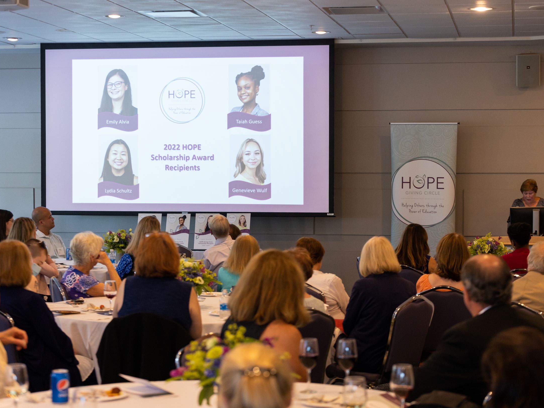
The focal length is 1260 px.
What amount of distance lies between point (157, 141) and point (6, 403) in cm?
1370

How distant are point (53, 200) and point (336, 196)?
162 inches

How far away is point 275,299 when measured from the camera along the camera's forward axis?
4.86 meters

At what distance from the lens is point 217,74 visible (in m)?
17.6

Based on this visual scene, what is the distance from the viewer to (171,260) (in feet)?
22.4

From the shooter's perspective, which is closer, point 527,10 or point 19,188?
point 527,10

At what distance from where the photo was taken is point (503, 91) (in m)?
17.0

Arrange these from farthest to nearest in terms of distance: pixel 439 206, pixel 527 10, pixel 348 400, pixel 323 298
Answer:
pixel 439 206
pixel 527 10
pixel 323 298
pixel 348 400

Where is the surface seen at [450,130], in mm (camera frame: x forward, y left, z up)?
(16784, -2379, 982)

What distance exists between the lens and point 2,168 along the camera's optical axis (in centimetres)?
1929

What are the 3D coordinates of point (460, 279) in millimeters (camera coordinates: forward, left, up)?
(8633, -1293, -517)

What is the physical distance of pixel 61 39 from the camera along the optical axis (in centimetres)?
1753

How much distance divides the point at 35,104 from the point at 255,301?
581 inches

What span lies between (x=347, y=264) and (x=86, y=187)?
154 inches

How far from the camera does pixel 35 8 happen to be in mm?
14132

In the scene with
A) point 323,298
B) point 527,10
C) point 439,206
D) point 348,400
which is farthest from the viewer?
point 439,206

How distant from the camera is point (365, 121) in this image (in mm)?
17649

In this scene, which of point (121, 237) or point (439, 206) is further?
point (439, 206)

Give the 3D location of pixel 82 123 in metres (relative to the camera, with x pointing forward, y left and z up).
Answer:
(18.14, 2.72, 1.16)

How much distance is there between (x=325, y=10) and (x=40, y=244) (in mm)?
4917

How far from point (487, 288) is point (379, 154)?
42.8ft

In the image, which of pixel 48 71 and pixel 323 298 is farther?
pixel 48 71

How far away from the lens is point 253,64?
1745 centimetres
